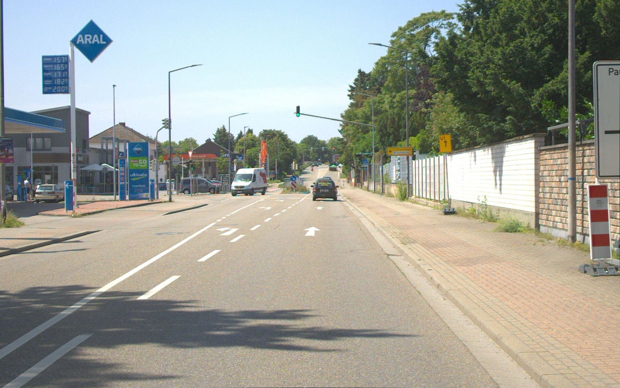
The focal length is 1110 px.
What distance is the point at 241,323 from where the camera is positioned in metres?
11.4

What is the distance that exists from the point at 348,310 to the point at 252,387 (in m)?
4.73

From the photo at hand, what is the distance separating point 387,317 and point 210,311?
78.5 inches

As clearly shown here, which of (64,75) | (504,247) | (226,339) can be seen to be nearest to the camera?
(226,339)

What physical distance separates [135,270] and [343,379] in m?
10.3

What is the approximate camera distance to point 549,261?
18.2 m

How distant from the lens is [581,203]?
70.4 ft

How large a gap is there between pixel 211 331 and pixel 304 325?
981 mm

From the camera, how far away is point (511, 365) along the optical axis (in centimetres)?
902

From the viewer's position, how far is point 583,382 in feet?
25.7

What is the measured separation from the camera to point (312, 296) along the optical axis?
1407 cm

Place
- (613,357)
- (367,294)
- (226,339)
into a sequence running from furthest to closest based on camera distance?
(367,294), (226,339), (613,357)

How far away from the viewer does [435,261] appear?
19.2m

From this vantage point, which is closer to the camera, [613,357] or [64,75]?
[613,357]

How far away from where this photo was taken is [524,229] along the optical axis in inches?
1033

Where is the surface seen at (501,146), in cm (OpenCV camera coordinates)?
(564, -125, 3219)

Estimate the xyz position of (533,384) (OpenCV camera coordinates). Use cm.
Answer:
(168, 143, 822)

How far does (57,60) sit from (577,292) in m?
43.7

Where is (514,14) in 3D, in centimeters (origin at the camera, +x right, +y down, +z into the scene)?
(534, -450, 2861)

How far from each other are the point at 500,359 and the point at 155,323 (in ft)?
12.4

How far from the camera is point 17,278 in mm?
17252

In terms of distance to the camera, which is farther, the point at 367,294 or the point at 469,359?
the point at 367,294

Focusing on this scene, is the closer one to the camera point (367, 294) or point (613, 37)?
point (367, 294)
